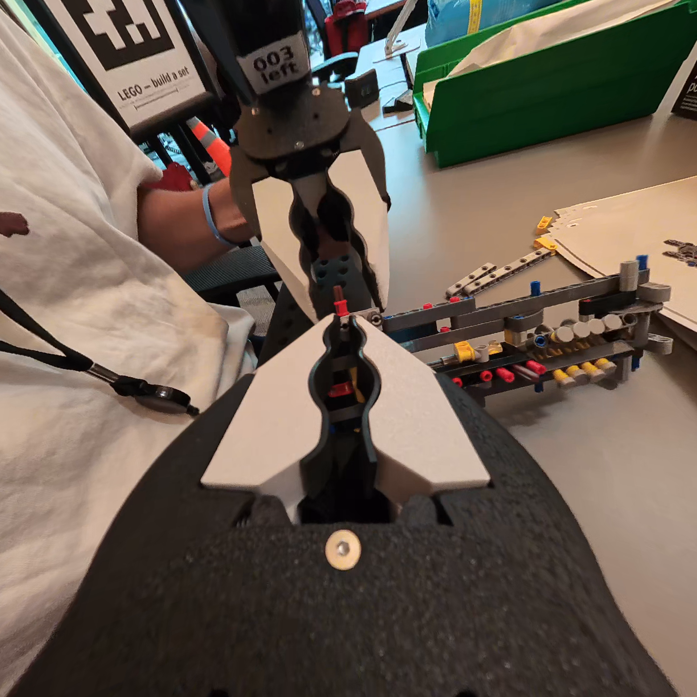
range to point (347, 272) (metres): 0.303
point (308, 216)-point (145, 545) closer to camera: point (145, 545)
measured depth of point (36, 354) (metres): 0.155
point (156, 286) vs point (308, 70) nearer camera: point (308, 70)
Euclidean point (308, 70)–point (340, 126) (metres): 0.045
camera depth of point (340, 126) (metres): 0.180
